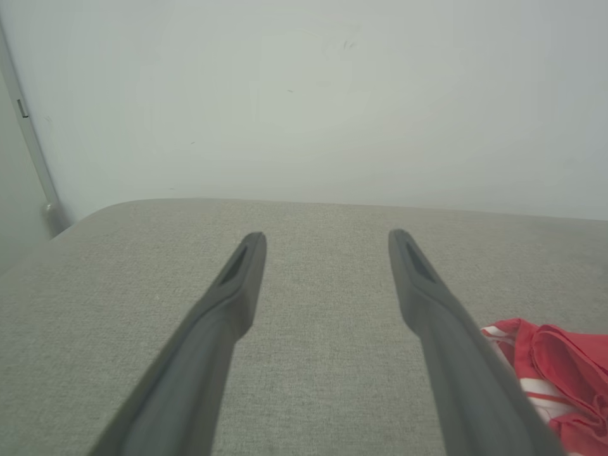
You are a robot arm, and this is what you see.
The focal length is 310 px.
the surface at [194, 278] depth (from camera):
339 mm
the surface at [346, 271] depth (from camera):
347 mm
the surface at [481, 166] depth (from camera):
656 mm
the surface at [235, 124] depth (from camera):
661 mm
the surface at [101, 122] depth (from camera):
684 mm
the surface at [56, 391] depth (from camera):
237 mm
